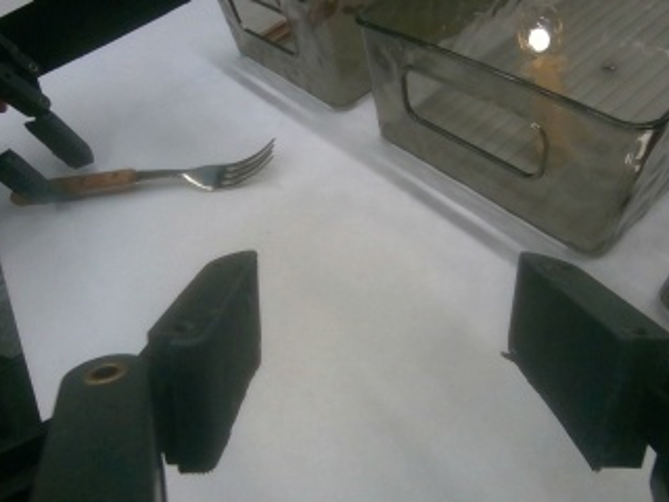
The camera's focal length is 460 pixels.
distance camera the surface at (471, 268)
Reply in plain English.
In camera coordinates, the surface at (471, 268) has a depth of 22 cm.
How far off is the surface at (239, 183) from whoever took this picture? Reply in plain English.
From where the picture was taken, the surface at (239, 183) is about 29 cm away.
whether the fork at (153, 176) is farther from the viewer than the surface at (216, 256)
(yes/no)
yes
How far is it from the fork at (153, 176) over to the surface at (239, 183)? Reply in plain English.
The actual distance between the fork at (153, 176) and the surface at (239, 183) is close to 6 cm.
